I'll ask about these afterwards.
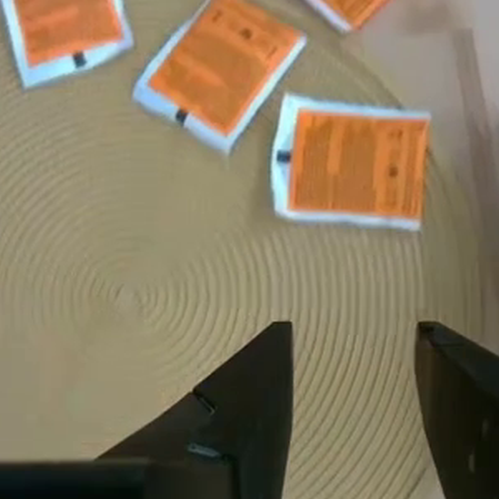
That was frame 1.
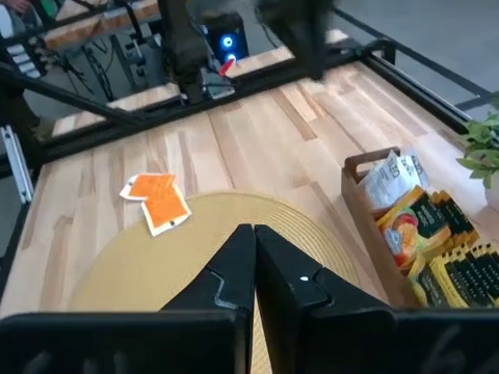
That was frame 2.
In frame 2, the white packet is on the right.
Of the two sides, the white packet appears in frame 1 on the right.
